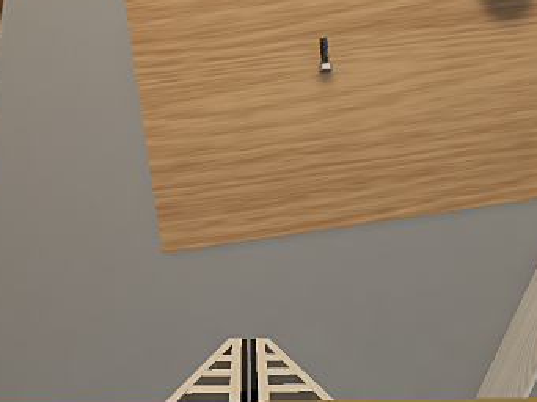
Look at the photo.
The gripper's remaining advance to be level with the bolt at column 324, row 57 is 0.276 meters.
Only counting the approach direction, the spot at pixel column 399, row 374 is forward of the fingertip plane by 0.186 meters.
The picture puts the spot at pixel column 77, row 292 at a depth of 0.370 meters.
